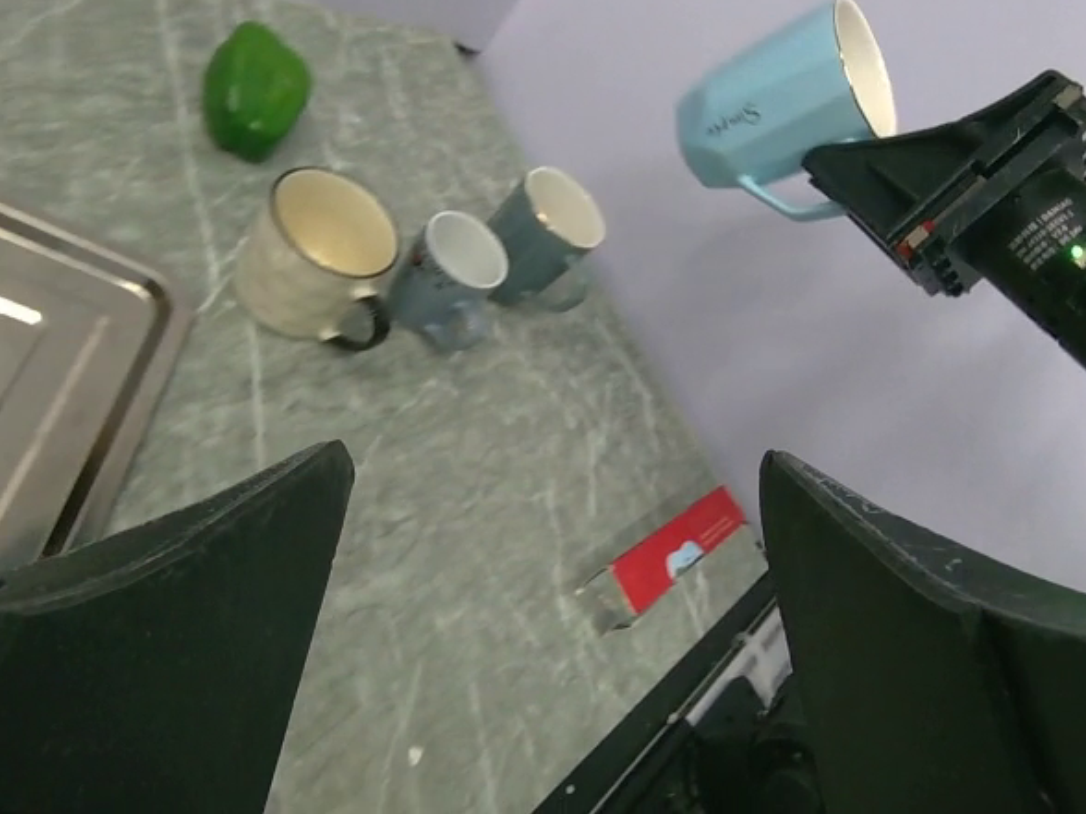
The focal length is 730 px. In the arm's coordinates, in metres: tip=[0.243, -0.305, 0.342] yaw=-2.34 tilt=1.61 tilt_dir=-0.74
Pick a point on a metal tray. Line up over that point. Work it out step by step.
Metal tray: pixel (89, 325)
Going straight down, the gripper lands at: (134, 767)
Error right in the picture ≈ -0.115 m
Error up in the picture ≈ 0.215 m
Picture right, in the arm's axes = (cos(yaw), sin(yaw)) = (cos(-2.34), sin(-2.34)) = (-0.696, -0.718)
Picture up, in the arm's axes = (-sin(yaw), cos(yaw)) = (0.718, -0.696)
Move = error right × picture right + error up × picture up = -0.115 × (-0.696, -0.718) + 0.215 × (0.718, -0.696) = (0.234, -0.067) m
Target = tip + move = (0.243, -0.305) + (0.234, -0.067) = (0.477, -0.372) m
Length of the move = √(0.234² + (-0.067)²) = 0.243 m
Lined up before the move (within 0.02 m)? 0.243 ≥ 0.02, so no
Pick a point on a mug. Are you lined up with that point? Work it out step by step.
Mug: pixel (808, 87)
Going straight down, the gripper lands at: (134, 767)
Error right in the picture ≈ 0.127 m
Error up in the picture ≈ 0.279 m
Picture right, in the arm's axes = (cos(yaw), sin(yaw)) = (cos(-2.34), sin(-2.34)) = (-0.696, -0.718)
Picture up, in the arm's axes = (-sin(yaw), cos(yaw)) = (0.718, -0.696)
Move = error right × picture right + error up × picture up = 0.127 × (-0.696, -0.718) + 0.279 × (0.718, -0.696) = (0.112, -0.285) m
Target = tip + move = (0.243, -0.305) + (0.112, -0.285) = (0.355, -0.590) m
Length of the move = √(0.112² + (-0.285)²) = 0.306 m
Lined up (within 0.02 m)? 0.306 ≥ 0.02, so no
